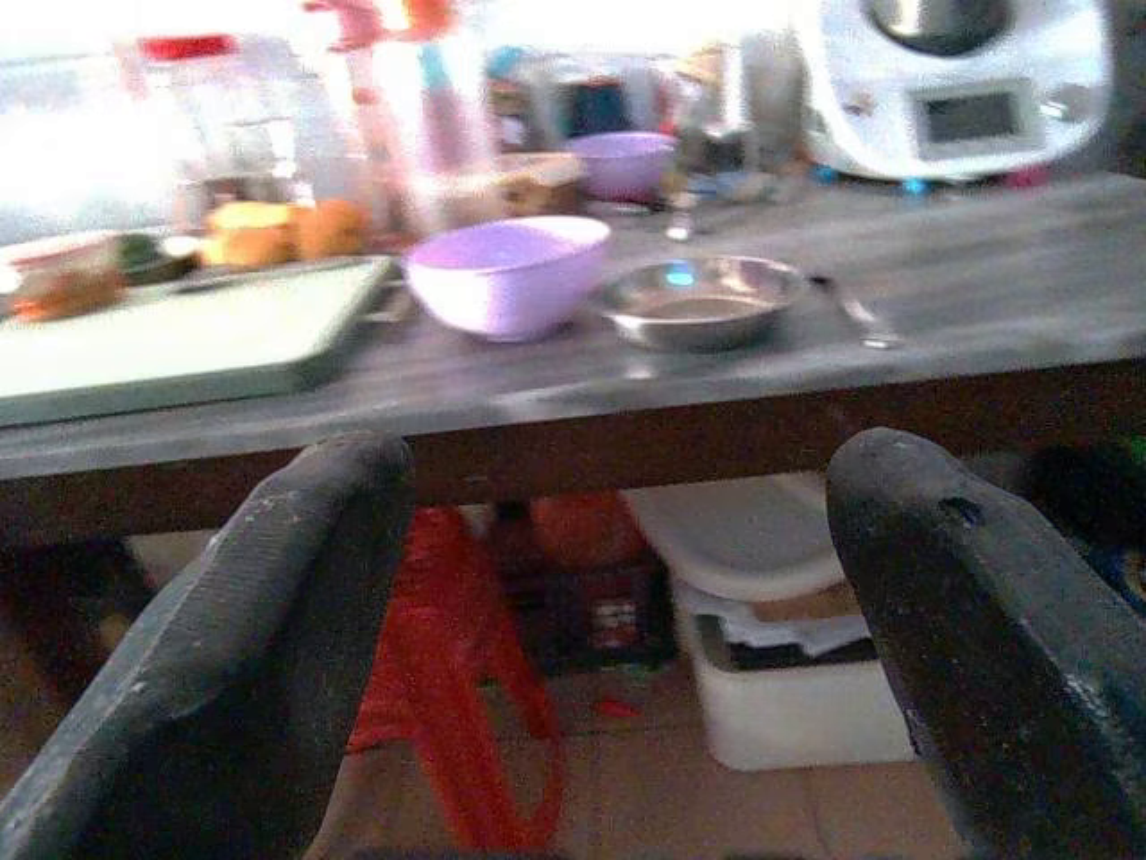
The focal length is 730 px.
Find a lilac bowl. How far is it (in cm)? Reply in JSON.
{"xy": [511, 278], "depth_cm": 45.2}
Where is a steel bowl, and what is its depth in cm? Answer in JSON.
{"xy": [709, 303], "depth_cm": 50.4}
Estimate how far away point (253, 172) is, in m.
0.862
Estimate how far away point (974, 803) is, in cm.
6.9
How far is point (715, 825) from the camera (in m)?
0.903
